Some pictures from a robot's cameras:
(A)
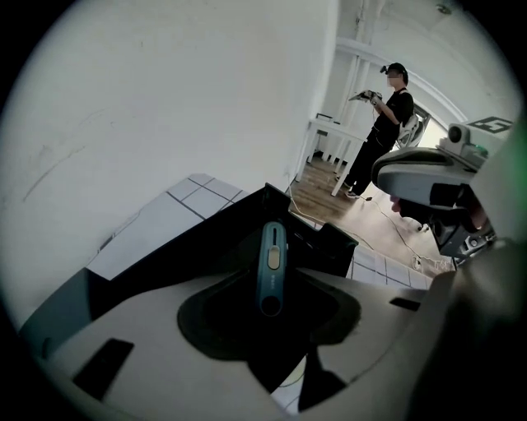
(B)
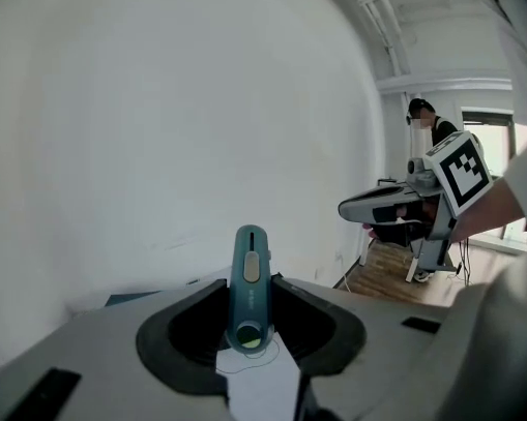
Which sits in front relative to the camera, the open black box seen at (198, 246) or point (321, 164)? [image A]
open black box seen at (198, 246)

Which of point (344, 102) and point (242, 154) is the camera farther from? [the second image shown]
point (344, 102)

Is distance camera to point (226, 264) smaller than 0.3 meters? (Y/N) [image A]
Y

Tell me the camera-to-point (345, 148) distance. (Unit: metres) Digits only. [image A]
1.795

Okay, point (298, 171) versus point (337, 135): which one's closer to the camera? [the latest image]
point (298, 171)

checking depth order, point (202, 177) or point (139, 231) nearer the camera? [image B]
point (139, 231)

